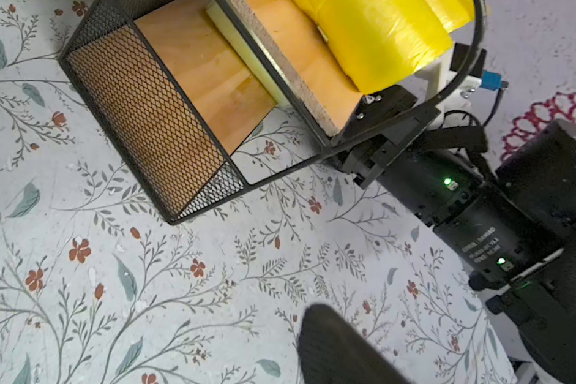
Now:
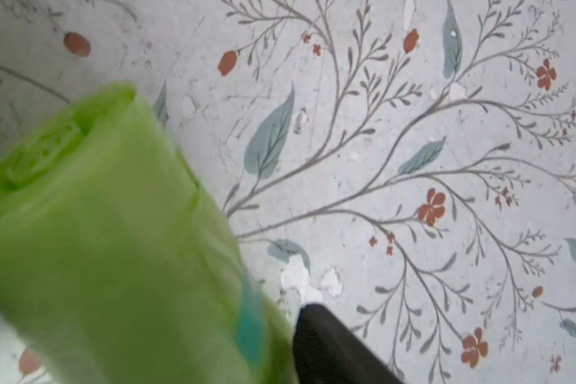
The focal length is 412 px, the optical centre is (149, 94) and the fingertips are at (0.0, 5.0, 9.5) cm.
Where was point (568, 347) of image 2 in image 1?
out of view
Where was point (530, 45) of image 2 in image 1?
[180, 256]
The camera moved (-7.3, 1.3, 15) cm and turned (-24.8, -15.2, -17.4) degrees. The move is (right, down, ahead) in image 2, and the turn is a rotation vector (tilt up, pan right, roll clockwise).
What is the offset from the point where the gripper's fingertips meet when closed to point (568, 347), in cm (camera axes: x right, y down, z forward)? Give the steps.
Same point in image 1: out of view, so can't triangulate
Depth: about 20.9 cm
Right of the camera: about 21.5 cm
Down from the camera: about 12.0 cm
Offset = (right, down, depth) - fingertips = (21.5, 12.0, 20.9) - (0.0, 5.0, 9.5) = (21.5, 7.0, 11.4) cm
Is that point where the fingertips would close? no
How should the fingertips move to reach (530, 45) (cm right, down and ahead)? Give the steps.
Same point in image 1: (180, 256)
Lens distortion: small
With the camera's turn undone = (180, 256) rotated by (24.8, 15.2, 17.4) degrees = (265, 93)
Parallax in x = 265 - 530 = -265 px
Pixels from centre = 265 - 149 = 116 px
Depth = (focal length * move right - pixels from centre * move ahead) / parallax = (412 * (-7.3) - 116 * 15) / (-265) = (-3007.6 - 1740) / (-265) = -4747.6 / (-265) = 17.9 cm
Right of the camera: about 16.7 cm
Down from the camera: about -2.0 cm
Offset = (right, down, depth) - fingertips = (16.7, -2.0, 17.9) - (0.0, 5.0, 9.5) = (16.7, -7.0, 8.4) cm
Is that point where the fingertips would close? no
